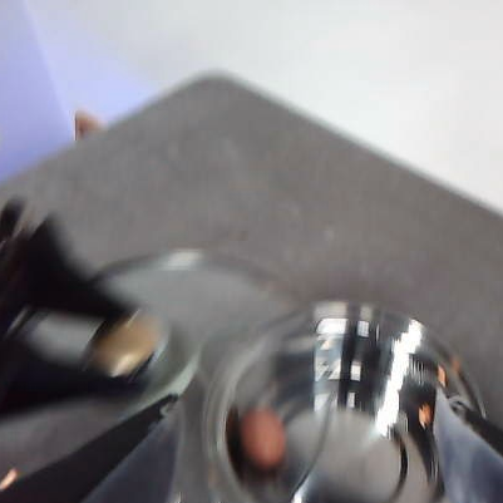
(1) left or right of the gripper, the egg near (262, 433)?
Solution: Going by the photo, left.
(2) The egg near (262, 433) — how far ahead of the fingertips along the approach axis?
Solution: Close to 12.0 in.
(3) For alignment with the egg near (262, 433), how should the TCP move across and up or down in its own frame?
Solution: Go 1.9 in to the left and 8.5 in down.
